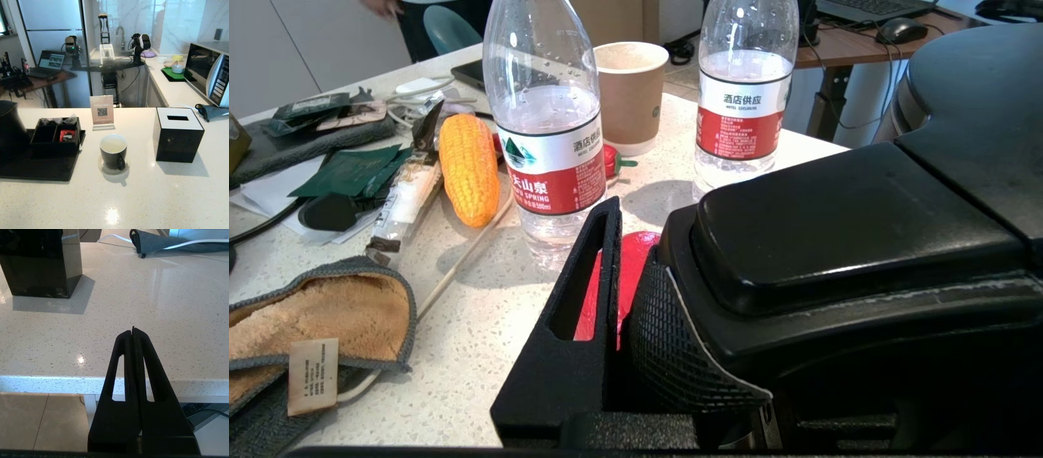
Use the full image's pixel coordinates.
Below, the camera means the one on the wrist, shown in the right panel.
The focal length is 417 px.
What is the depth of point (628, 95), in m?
0.375
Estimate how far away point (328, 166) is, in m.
0.389
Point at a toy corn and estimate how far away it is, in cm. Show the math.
Position in the image: (468, 168)
Endpoints: (442, 175), (497, 165)
Apparent span = sqrt((497 - 442)^2 + (175 - 165)^2) = 56 px
Physical span ≈ 4.5 cm
Distance from the camera = focal length * physical span / apparent span = 417 * 4.5 / 56 = 33.5 cm
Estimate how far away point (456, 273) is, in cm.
30.7
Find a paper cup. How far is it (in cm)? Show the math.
Position in the image: (629, 96)
Endpoints: (629, 41), (642, 154)
Apparent span = sqrt((642 - 629)^2 + (154 - 41)^2) = 114 px
Physical span ≈ 11.2 cm
Distance from the camera = focal length * physical span / apparent span = 417 * 11.2 / 114 = 41.0 cm
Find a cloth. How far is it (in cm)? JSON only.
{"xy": [311, 324], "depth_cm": 22.5}
